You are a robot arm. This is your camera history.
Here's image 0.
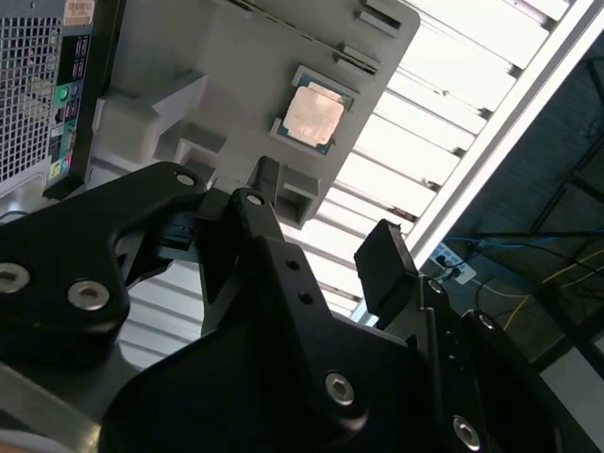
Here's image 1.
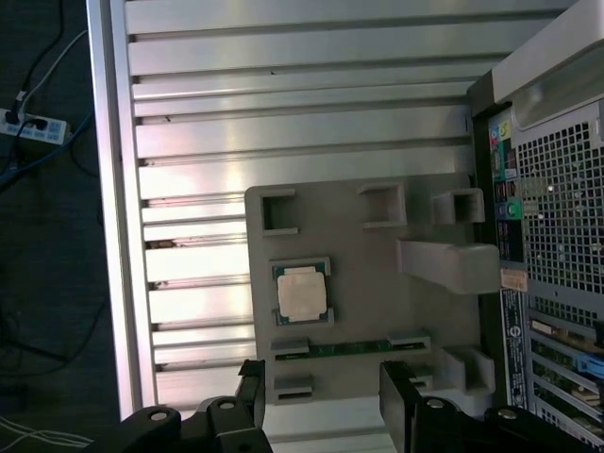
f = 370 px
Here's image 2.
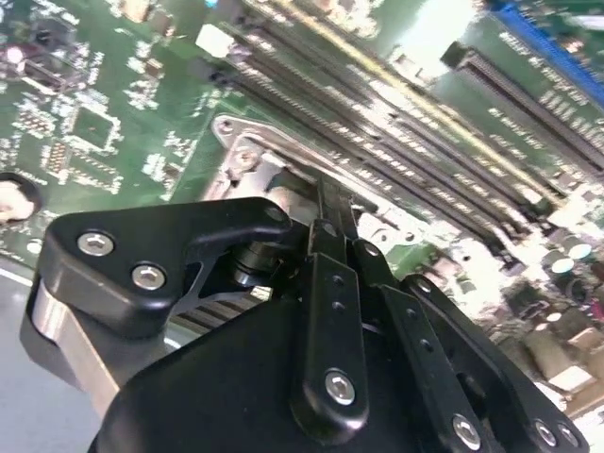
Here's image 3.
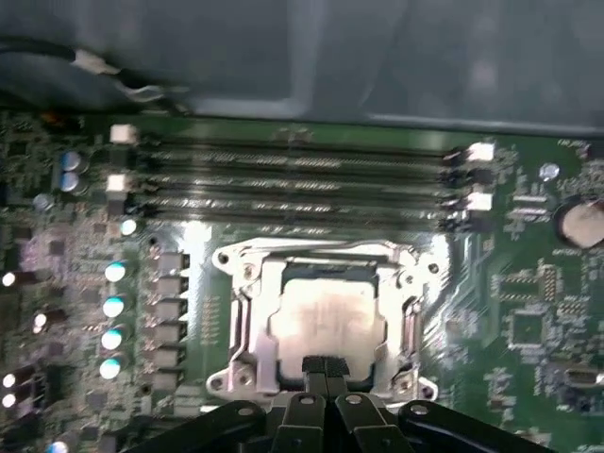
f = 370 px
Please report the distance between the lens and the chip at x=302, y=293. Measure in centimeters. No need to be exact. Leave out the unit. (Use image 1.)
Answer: 34
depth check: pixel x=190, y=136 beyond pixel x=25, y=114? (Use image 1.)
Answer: no
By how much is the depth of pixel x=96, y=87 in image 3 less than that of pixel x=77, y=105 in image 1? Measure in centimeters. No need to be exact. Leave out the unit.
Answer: 101
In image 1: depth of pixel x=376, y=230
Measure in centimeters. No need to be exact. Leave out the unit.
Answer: 36
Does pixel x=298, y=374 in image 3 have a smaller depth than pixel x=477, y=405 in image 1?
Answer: yes
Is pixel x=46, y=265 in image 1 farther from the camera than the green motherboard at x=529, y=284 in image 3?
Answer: yes
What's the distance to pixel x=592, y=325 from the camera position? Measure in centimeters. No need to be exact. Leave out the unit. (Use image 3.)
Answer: 17
